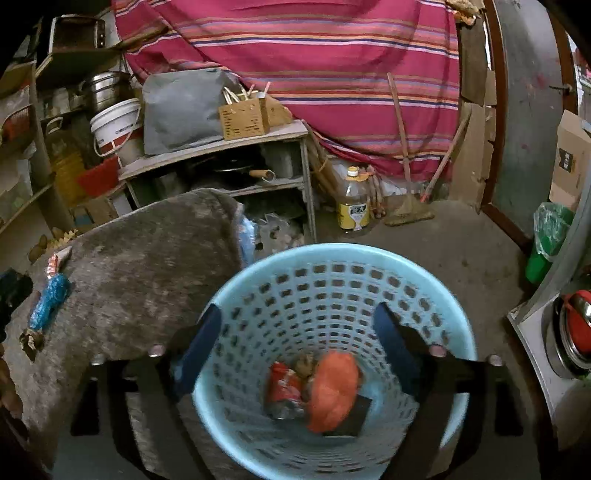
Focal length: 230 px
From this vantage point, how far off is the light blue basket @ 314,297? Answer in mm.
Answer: About 301 mm.
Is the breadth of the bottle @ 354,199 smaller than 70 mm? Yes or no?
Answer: no
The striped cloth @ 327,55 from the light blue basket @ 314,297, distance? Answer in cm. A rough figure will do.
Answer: The distance is about 109 cm.
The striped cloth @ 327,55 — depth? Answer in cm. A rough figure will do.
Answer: Roughly 80 cm from the viewpoint.
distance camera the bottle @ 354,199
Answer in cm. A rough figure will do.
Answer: I'd estimate 103 cm.
